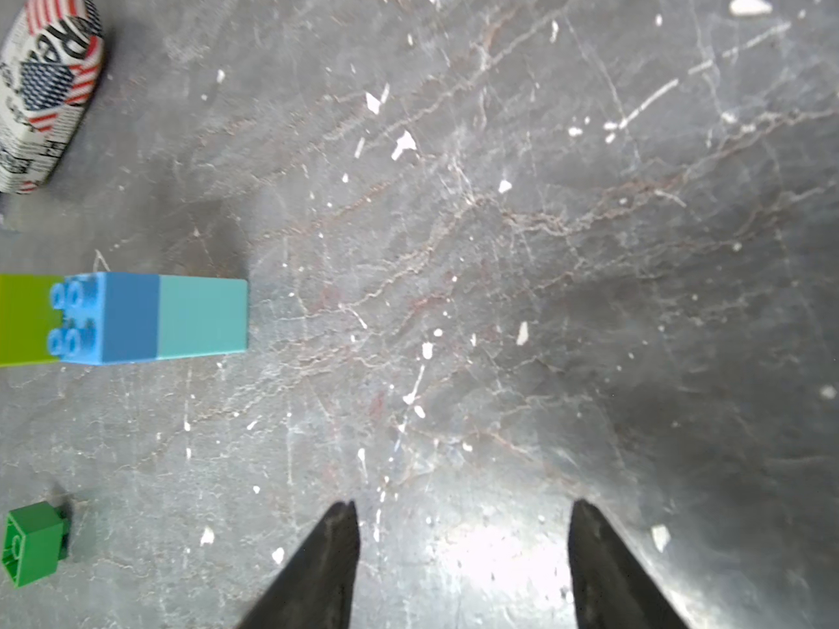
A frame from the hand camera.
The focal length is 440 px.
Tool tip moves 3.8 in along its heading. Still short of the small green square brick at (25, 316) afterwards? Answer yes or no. No.
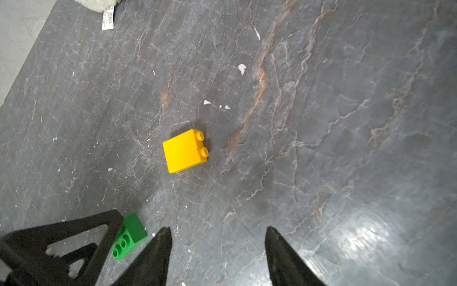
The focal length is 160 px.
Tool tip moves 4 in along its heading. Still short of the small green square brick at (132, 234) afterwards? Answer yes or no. No.
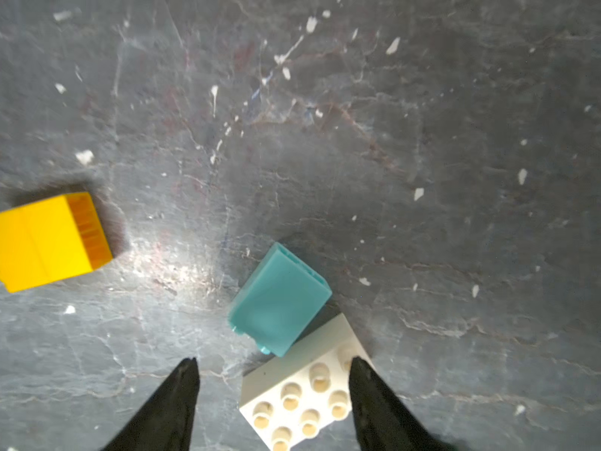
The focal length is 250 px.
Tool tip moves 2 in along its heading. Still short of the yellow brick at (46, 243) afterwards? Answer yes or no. No.
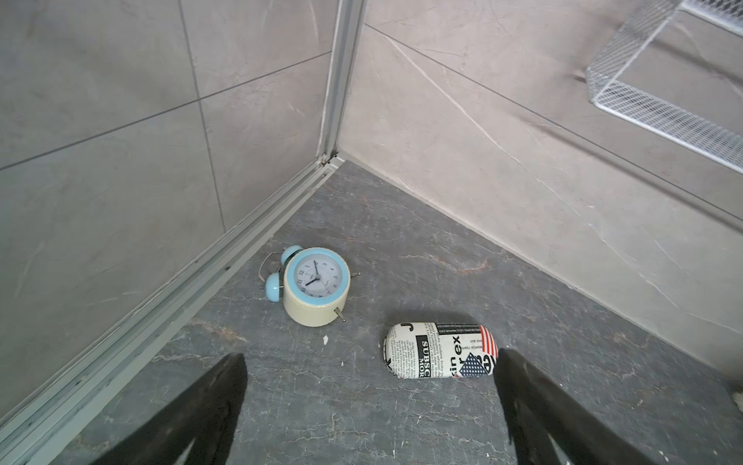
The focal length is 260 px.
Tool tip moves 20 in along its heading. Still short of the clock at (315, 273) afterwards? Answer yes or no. No.
